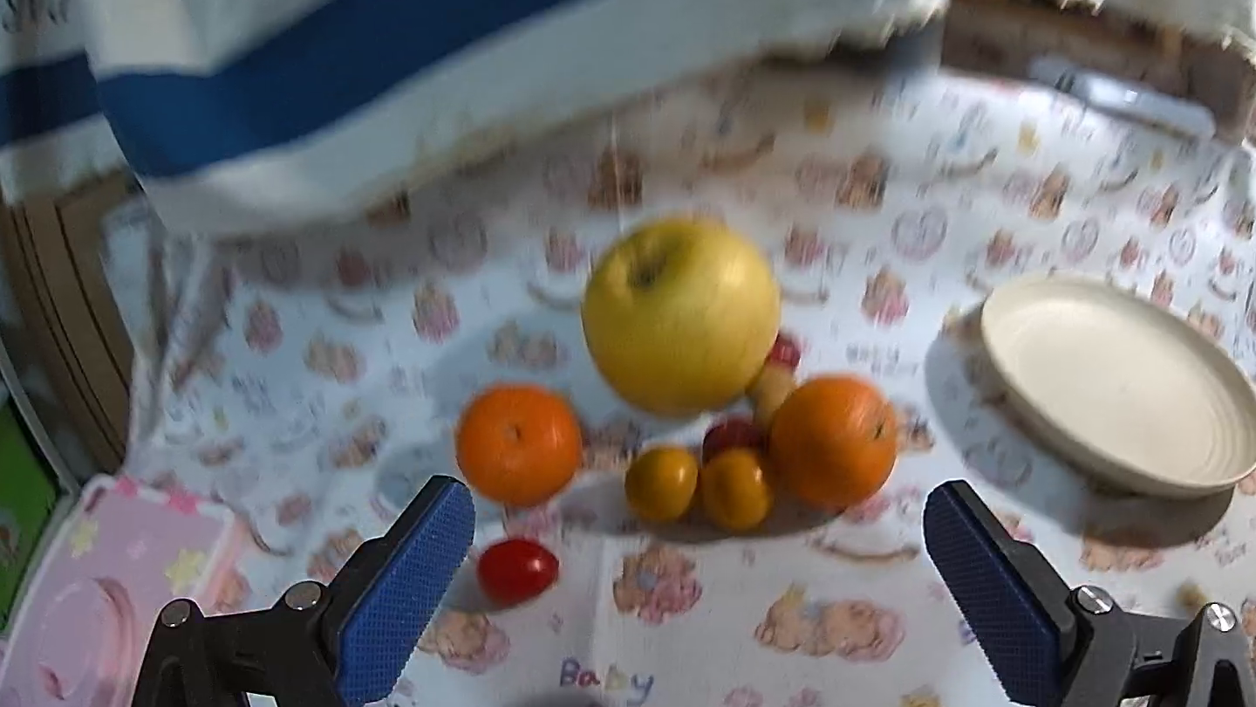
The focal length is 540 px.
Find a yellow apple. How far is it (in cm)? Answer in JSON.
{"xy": [681, 314], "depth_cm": 19.9}
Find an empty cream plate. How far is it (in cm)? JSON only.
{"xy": [1126, 384], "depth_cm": 23.2}
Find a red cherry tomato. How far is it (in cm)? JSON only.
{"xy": [515, 571], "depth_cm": 15.6}
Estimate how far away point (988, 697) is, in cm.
11.9
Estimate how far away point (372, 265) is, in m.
0.271
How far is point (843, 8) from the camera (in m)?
0.140
